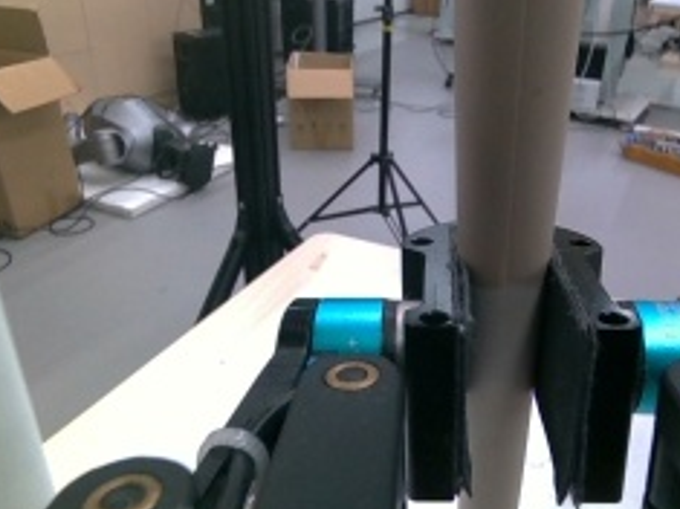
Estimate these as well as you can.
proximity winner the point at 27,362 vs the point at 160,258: point at 27,362
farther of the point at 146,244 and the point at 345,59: point at 345,59
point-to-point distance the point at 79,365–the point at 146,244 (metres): 0.6
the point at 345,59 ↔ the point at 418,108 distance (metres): 0.8
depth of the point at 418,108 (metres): 3.4
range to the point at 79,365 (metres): 1.6
